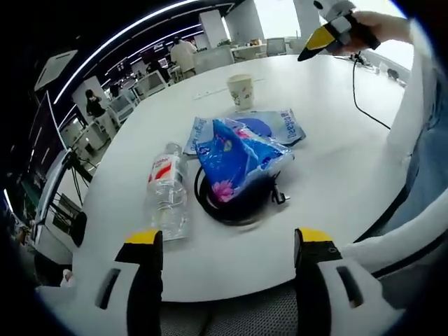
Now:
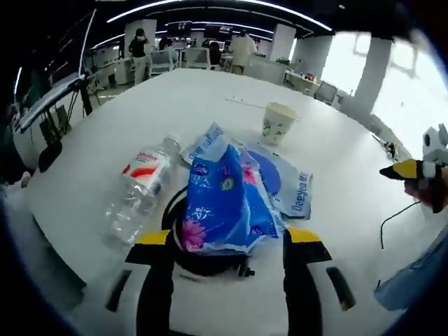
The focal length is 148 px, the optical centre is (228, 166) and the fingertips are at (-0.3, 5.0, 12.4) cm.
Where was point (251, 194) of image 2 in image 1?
[249, 142]
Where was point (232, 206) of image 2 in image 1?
[238, 154]
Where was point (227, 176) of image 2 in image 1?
[225, 141]
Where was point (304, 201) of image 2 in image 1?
[295, 128]
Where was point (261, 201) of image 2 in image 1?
[260, 143]
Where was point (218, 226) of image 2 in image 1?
[238, 172]
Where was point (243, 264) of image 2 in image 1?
[275, 190]
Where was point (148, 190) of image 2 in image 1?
[174, 181]
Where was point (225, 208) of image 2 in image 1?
[235, 159]
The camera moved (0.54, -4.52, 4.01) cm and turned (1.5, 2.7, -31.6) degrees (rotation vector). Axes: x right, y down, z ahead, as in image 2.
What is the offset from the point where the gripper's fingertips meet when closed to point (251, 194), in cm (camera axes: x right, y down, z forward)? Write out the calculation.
Match in image 1: (249, 142)
Lens distortion: small
With the camera's turn undone = (249, 142) rotated by (-1.5, -2.7, 31.6) degrees = (251, 158)
Disparity in y = 158 - 194 = -36 px
Pixels from centre = 158 - 166 = -8 px
Depth = (focal length × move down - pixels from centre × move ahead) / disparity = (148 × (-4.52) - (-8) × 4.01) / (-36) = (-668.96 - (-32.08)) / (-36) = -636.88 / (-36) = 17.7 cm
Right of the camera = (x - centre x) × depth / focal length = (251 - 228) × 17.7 / 148 = 2.8 cm
Down from the camera = (y - centre y) × depth / focal length = (194 - 166) × 17.7 / 148 = 3.3 cm
From the fingertips = (right, down, depth) - fingertips = (2.8, 3.3, 17.7) - (-0.3, 5.0, 12.4) = (3.1, -1.7, 5.3) cm
If I closed now, would that point be between the fingertips? no
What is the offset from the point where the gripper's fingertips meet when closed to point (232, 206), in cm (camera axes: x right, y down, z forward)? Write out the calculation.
Match in image 1: (238, 154)
Lens distortion: small
With the camera's turn undone = (238, 154) rotated by (-1.5, -2.7, 31.6) degrees = (235, 163)
Disparity in y = 163 - 206 = -43 px
Pixels from centre = 163 - 166 = -3 px
Depth = (focal length × move down - pixels from centre × move ahead) / disparity = (148 × (-4.52) - (-3) × 4.01) / (-43) = (-668.96 - (-12.03)) / (-43) = -656.93 / (-43) = 15.3 cm
Right of the camera = (x - centre x) × depth / focal length = (232 - 228) × 15.3 / 148 = 0.4 cm
Down from the camera = (y - centre y) × depth / focal length = (206 - 166) × 15.3 / 148 = 4.1 cm
From the fingertips = (right, down, depth) - fingertips = (0.4, 4.1, 15.3) - (-0.3, 5.0, 12.4) = (0.7, -0.9, 2.9) cm
If I closed now, would that point be between the fingertips? no
